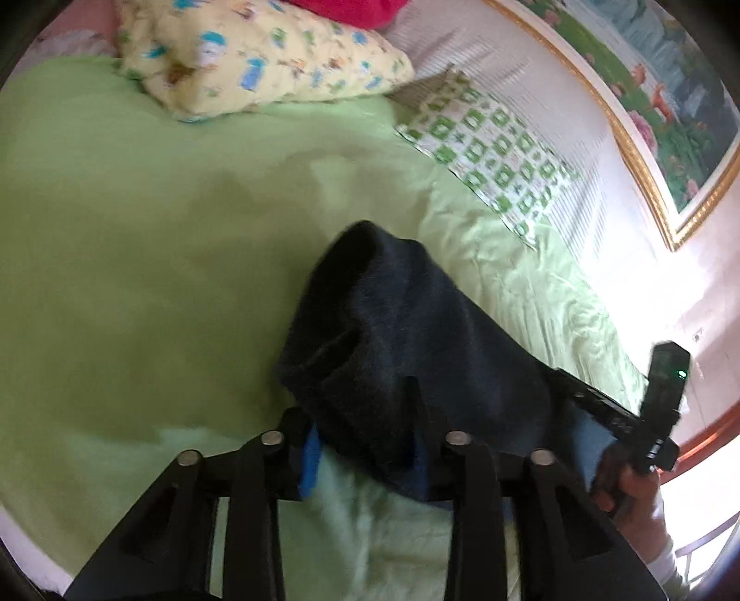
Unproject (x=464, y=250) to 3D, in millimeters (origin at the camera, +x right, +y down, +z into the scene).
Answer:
(126, -72, 336)

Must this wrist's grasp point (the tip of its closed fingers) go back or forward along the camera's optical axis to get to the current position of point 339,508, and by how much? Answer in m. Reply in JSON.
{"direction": "back", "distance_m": 0.022}

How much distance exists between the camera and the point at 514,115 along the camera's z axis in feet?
1.433

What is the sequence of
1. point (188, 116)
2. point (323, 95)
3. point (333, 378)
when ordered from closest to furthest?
point (333, 378), point (188, 116), point (323, 95)

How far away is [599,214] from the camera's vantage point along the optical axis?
514mm

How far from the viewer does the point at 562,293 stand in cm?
50.4

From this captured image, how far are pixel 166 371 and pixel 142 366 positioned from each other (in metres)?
0.012

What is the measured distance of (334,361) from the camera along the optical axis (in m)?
0.115

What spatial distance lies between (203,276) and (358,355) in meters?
0.088

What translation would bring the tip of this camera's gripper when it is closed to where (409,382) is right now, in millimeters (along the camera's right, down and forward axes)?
(19, -4, -14)

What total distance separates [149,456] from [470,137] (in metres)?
0.599

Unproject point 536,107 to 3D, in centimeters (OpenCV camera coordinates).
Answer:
(38.6, -44.9, 42.7)

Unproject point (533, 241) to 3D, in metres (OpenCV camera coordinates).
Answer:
(0.362, -0.143, 0.518)

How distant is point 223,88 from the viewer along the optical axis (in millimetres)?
168

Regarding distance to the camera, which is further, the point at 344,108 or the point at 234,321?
the point at 344,108

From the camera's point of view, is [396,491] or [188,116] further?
[188,116]

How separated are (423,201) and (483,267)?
0.114m

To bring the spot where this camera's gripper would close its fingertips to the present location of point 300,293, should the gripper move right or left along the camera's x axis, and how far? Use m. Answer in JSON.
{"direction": "left", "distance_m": 0.035}

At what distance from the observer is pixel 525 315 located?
350mm

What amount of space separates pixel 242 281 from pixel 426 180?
33.8 centimetres

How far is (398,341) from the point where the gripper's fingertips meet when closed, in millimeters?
26

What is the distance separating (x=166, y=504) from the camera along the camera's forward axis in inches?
1.84

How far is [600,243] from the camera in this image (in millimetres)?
556

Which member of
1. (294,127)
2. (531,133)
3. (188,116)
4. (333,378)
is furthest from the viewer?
(531,133)

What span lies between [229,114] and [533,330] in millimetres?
454

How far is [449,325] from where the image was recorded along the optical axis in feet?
0.538

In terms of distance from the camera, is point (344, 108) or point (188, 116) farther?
point (344, 108)
